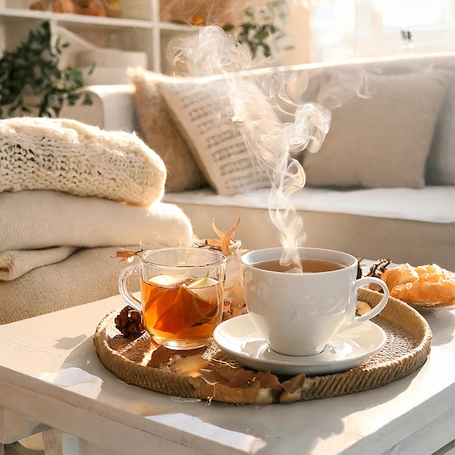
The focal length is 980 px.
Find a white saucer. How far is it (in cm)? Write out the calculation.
Location: (277, 363)
Endpoints: (214, 340), (377, 350)
Size in the image = sqrt((377 - 214)^2 + (350 - 340)^2) = 163 px
Physical size: about 15.7 cm
Depth = focal length * physical size / size in the image = 980 * 15.7 / 163 = 94.4 cm
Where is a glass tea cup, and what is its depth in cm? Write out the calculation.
Location: (178, 294)
Endpoints: (165, 248), (194, 348)
Size in the image = sqrt((194 - 165)^2 + (348 - 248)^2) = 104 px
Physical size: about 10.4 cm
Depth = focal length * physical size / size in the image = 980 * 10.4 / 104 = 98.0 cm
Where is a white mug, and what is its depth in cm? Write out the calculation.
Location: (304, 299)
Endpoints: (246, 299), (387, 301)
Size in the image = sqrt((387 - 246)^2 + (301 - 299)^2) = 141 px
Physical size: about 13.1 cm
Depth = focal length * physical size / size in the image = 980 * 13.1 / 141 = 91.0 cm
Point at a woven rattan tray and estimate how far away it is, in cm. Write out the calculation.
Location: (262, 385)
Endpoints: (111, 371), (428, 353)
Size in the image = sqrt((428 - 111)^2 + (371 - 353)^2) = 318 px
Physical size: about 29.5 cm
Depth = focal length * physical size / size in the image = 980 * 29.5 / 318 = 90.9 cm
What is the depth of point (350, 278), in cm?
91.7
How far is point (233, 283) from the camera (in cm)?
111.7
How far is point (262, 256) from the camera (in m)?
0.971
